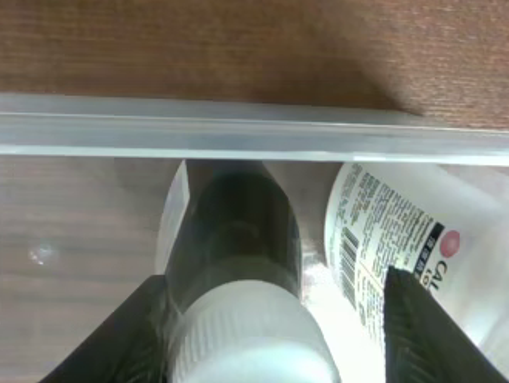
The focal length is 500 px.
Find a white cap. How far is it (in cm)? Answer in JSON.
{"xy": [250, 351], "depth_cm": 7.2}
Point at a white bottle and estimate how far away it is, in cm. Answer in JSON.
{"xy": [414, 221], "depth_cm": 13.4}
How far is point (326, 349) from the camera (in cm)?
7.6
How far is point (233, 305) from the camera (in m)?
0.080
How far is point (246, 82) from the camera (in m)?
0.190
